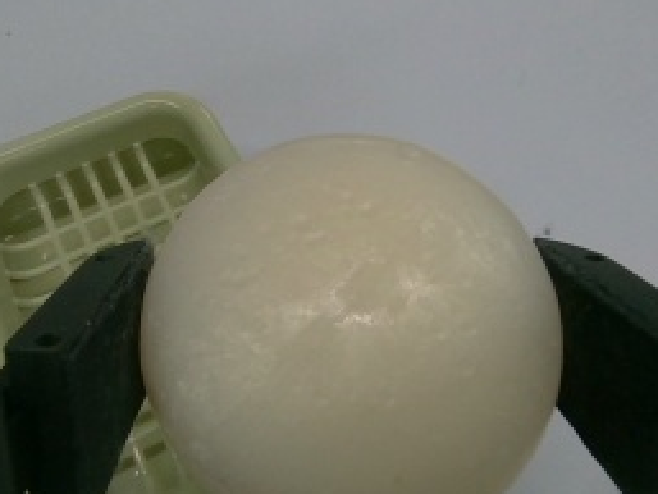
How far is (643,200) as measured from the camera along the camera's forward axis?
0.212 meters

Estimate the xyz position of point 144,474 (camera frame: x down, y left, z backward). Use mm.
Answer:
(59, 47, -139)

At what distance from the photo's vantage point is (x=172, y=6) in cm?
23.4

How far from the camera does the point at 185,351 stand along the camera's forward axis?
0.075 metres

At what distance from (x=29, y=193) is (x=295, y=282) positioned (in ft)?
0.426

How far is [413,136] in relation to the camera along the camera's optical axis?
0.705 feet

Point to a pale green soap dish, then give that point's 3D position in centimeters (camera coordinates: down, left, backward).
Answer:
[85,193], at (-1.7, 7.8, -17.2)

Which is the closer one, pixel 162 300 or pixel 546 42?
pixel 162 300

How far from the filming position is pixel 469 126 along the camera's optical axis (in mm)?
220

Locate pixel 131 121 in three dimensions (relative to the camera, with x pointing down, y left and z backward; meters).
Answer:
(-0.040, 0.062, -0.171)

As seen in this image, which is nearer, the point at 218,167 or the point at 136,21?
the point at 218,167

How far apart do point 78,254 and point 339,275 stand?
0.117 meters

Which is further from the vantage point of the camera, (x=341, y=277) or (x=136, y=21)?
(x=136, y=21)

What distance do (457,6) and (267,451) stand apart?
231 millimetres

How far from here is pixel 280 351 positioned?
72mm

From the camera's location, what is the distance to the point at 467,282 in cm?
7.8

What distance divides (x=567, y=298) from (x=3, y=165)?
0.154 meters

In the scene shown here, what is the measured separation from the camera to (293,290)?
75 mm

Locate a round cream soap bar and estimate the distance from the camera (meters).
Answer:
[352, 331], 0.073 meters
